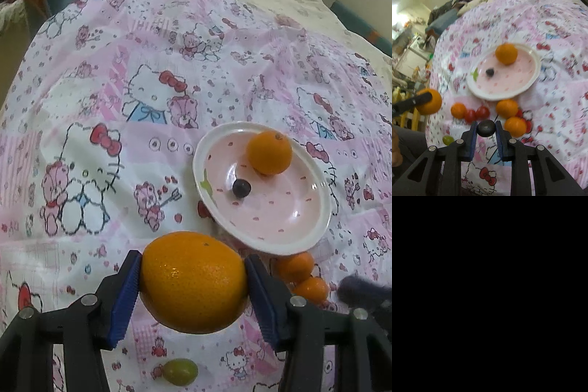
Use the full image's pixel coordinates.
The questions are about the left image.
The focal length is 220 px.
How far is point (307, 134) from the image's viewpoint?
13.85 inches

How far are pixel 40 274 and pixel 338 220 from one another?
393 millimetres

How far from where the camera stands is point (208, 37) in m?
0.385

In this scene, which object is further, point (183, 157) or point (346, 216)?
point (346, 216)

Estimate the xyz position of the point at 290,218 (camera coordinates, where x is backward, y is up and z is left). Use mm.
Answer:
(-280, -30, -126)

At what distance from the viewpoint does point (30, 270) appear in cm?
17.7

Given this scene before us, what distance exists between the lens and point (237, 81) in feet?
1.164

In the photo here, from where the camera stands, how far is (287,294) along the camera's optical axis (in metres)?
0.080

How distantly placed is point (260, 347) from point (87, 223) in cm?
22.5

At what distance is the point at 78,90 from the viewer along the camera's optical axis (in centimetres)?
26.0

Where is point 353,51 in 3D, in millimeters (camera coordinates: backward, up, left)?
(-656, 652, -704)

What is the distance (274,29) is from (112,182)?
0.544 meters

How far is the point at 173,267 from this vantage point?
98 millimetres

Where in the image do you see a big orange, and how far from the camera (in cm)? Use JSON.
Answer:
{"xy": [193, 282], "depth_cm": 9.3}

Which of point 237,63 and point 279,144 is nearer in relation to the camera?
point 279,144

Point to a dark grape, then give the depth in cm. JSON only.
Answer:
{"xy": [241, 187], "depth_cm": 26.7}

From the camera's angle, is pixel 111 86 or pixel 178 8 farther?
pixel 178 8

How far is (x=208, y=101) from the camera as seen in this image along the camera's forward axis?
322 millimetres

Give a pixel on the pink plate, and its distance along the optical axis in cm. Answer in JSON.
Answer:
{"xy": [286, 236], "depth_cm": 25.7}

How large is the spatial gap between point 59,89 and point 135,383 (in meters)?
0.374
